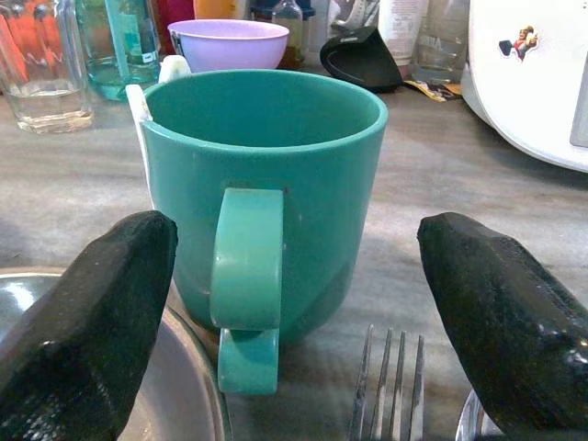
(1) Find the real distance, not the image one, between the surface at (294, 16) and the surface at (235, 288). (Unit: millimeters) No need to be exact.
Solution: 486
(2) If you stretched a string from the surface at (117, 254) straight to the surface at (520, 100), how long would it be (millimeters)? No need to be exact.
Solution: 303
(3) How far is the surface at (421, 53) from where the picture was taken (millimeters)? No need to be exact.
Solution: 480
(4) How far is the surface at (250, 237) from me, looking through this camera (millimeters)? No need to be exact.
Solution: 84
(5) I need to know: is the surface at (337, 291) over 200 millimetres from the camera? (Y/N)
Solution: N
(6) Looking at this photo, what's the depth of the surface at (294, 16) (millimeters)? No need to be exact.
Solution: 479
